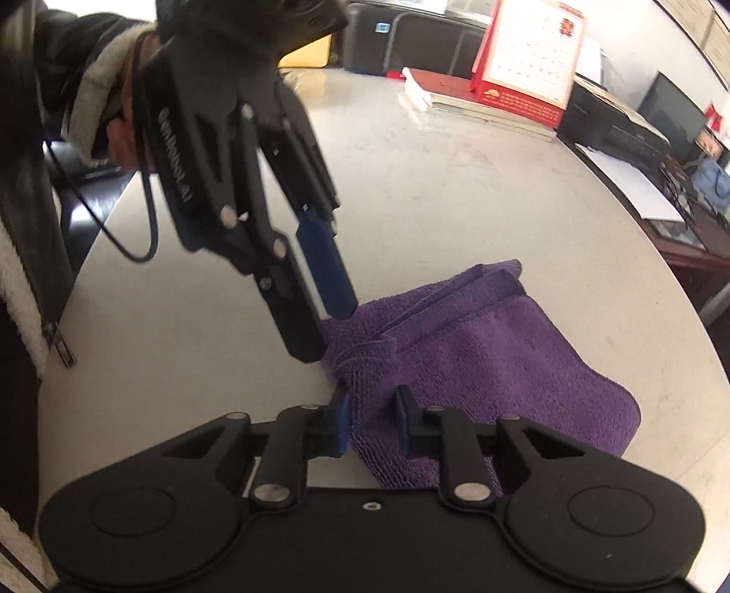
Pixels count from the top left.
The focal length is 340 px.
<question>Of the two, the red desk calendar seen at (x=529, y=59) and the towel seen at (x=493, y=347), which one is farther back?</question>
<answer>It would be the red desk calendar.</answer>
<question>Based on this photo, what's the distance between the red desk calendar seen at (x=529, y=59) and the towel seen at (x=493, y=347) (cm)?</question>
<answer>The distance is about 47.3 centimetres.</answer>
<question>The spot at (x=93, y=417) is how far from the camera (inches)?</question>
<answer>Roughly 5.5 inches.</answer>
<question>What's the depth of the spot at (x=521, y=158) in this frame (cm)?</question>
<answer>The spot at (x=521, y=158) sits about 40.6 centimetres away.</answer>
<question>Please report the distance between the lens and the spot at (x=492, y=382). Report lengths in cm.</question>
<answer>I'd estimate 19.7 centimetres.</answer>
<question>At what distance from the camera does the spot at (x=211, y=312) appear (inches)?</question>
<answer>Its depth is about 7.8 inches.</answer>
